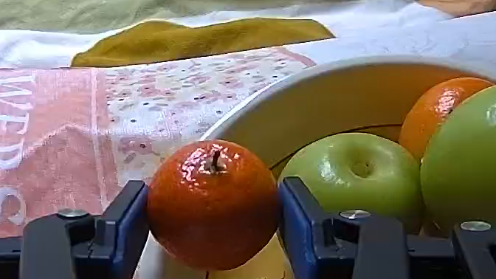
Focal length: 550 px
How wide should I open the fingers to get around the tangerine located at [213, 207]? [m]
It measures about 0.034 metres.
